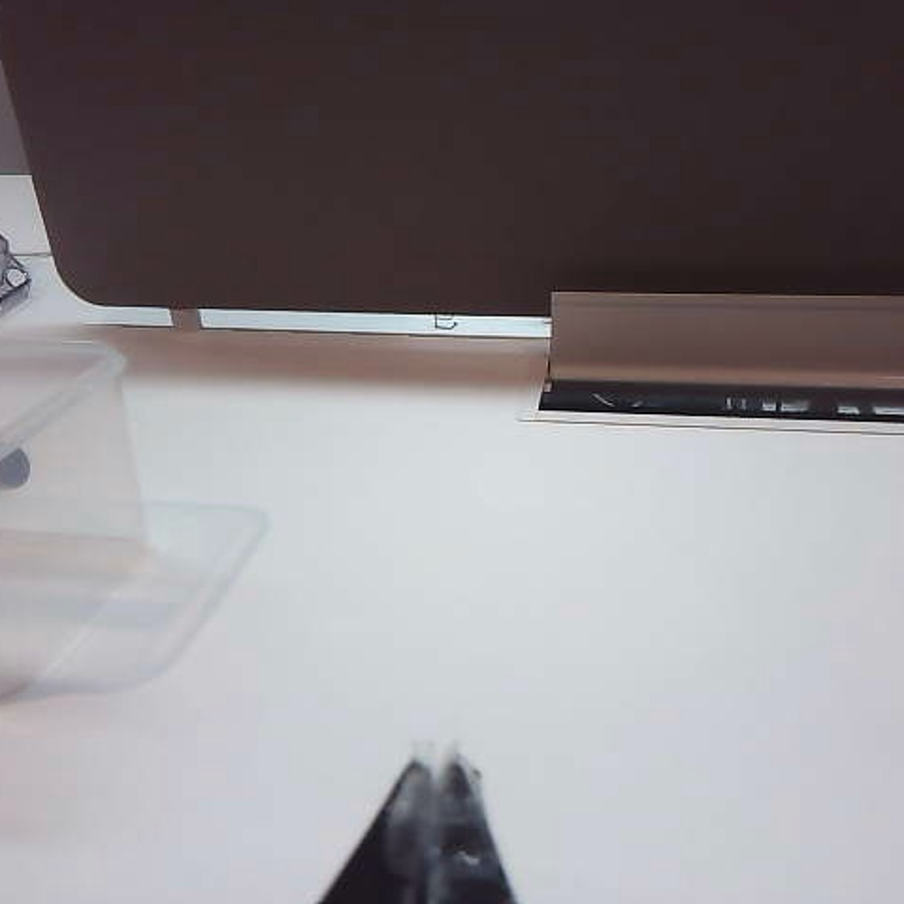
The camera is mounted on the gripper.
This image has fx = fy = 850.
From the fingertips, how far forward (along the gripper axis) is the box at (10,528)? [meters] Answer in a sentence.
Along where the gripper points, the separation between its tips and the box at (10,528) is 0.215 meters.
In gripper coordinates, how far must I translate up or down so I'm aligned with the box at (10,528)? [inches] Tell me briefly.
You'd move 5.0 inches down.
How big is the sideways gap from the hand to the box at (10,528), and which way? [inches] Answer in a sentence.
Measured left/right from the fingertips, the box at (10,528) sits 7.8 inches to the left.
